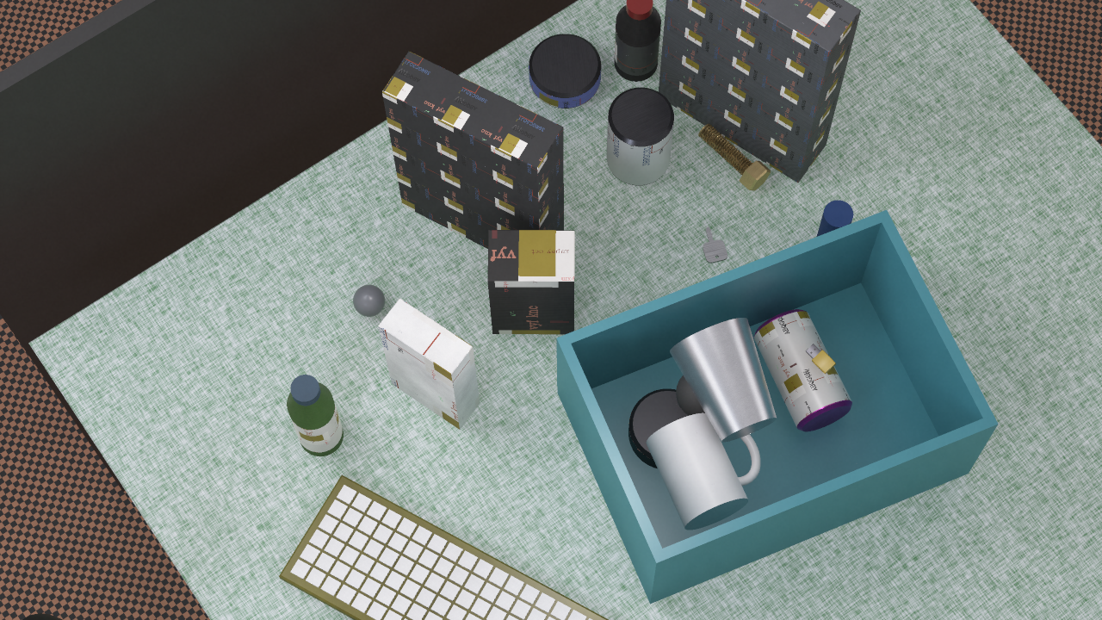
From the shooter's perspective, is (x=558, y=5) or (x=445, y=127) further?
(x=558, y=5)

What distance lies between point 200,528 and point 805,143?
2.593 feet

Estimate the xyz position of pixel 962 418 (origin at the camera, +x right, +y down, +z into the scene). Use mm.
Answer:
(433, 114, 2175)

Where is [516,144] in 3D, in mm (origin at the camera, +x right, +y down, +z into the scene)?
(-36, -169, 2104)

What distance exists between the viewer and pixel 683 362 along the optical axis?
2.157m

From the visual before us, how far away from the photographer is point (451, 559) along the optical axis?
7.269 feet

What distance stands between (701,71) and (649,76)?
139mm

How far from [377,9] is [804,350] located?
2.141ft

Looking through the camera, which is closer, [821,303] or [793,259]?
[793,259]

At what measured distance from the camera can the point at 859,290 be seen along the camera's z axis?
2342 millimetres

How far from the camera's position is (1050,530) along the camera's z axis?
7.349 feet

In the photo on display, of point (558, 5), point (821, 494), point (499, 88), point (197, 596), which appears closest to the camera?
point (821, 494)

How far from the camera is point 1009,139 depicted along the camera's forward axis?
7.922 feet

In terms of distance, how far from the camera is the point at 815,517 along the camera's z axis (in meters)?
2.159

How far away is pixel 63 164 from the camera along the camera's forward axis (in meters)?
2.282

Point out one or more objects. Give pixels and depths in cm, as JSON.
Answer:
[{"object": "box", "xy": [472, 154], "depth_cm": 215.0}]

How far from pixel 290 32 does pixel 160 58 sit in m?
0.181

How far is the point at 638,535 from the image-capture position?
210.4 centimetres
